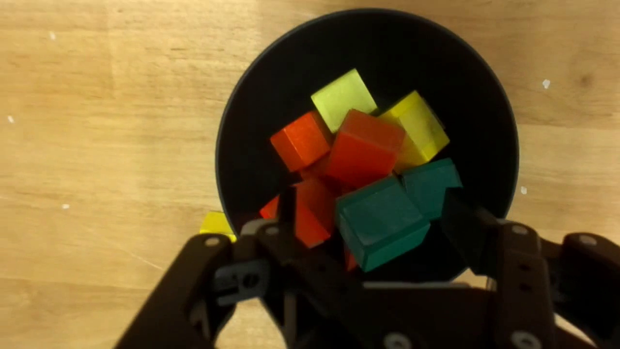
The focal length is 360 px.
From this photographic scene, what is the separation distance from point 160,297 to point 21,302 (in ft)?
1.025

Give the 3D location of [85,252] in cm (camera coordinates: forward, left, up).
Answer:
(29.2, 18.5, -6.3)

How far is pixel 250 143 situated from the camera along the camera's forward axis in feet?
0.743

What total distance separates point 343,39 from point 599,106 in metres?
0.191

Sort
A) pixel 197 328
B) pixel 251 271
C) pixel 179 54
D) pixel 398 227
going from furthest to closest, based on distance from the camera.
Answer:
pixel 179 54 > pixel 398 227 > pixel 251 271 > pixel 197 328

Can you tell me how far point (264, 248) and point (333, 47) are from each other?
14.9 cm

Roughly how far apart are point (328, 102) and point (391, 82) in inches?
1.99

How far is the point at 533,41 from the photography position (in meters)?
0.244

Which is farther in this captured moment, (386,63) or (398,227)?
(386,63)

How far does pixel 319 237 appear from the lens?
20.9cm

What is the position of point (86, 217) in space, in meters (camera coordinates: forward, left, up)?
(0.286, 0.181, -0.033)

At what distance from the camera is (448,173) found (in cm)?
21.3

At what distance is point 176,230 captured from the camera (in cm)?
28.4

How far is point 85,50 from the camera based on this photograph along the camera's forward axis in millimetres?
260

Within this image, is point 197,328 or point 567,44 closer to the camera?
point 197,328

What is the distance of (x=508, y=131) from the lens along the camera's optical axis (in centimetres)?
19.2

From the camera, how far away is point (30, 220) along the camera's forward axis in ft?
0.948
